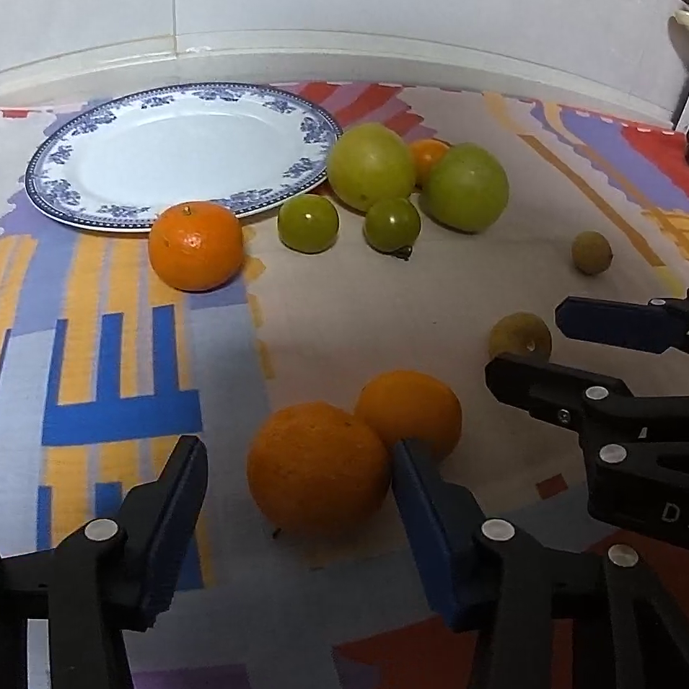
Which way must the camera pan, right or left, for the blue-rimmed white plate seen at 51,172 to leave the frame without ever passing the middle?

Right.

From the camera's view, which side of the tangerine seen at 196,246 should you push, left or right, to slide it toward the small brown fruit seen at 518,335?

Left.

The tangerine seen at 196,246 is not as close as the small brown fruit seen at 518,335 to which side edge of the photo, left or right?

Right.

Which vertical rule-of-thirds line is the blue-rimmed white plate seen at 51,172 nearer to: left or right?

Left.

